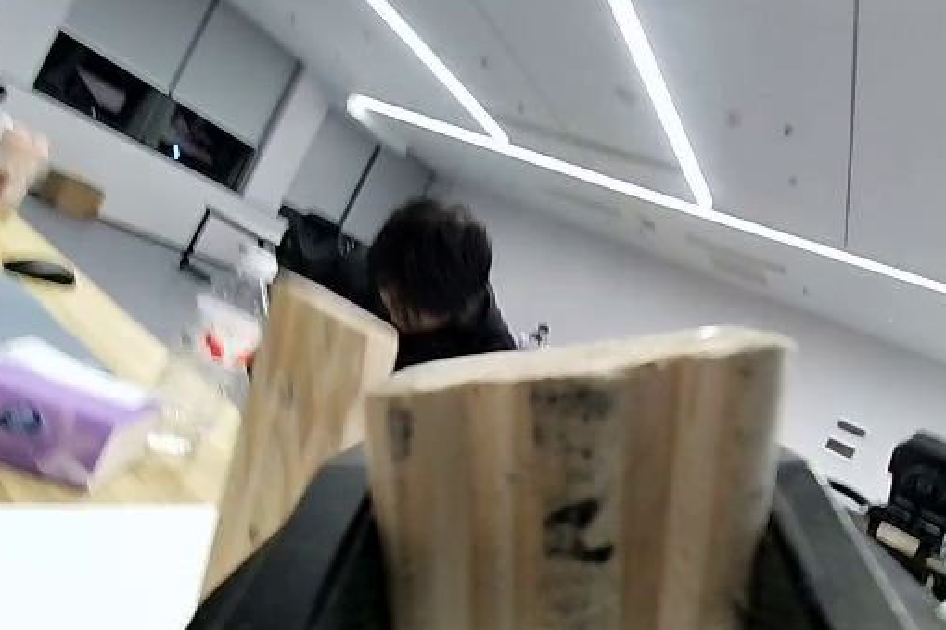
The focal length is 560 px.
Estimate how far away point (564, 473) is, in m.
0.060
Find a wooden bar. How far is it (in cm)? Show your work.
Position in the image: (570, 495)
Edge pixels: (386, 554), (754, 554)
Span in pixels = 754 - 386 = 368 px
Actual span ~ 4.3 cm
Depth = focal length * actual span / span in pixels = 560 * 4.3 / 368 = 6.5 cm
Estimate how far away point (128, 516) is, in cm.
43.3
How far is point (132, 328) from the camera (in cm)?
83.8
